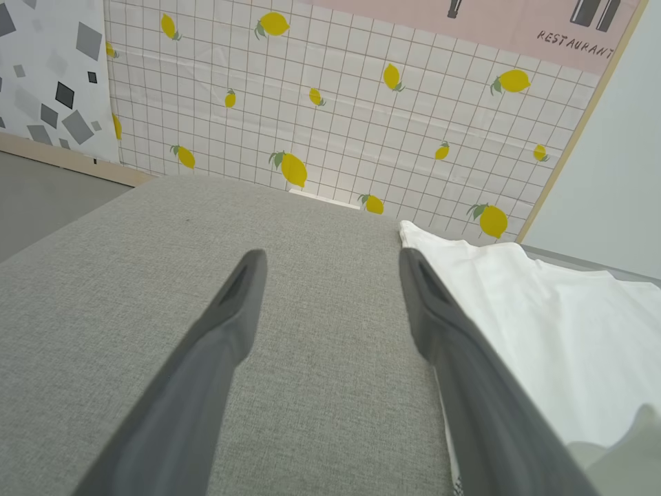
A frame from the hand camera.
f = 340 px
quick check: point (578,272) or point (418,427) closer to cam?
point (418,427)

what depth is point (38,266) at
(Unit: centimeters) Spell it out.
twenty-seven centimetres

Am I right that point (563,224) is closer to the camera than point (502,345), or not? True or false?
false

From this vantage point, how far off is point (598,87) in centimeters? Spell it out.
seventy-five centimetres

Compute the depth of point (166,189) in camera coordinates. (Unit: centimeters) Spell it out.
forty-three centimetres

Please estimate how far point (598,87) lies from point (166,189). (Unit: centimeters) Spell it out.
ninety-four centimetres

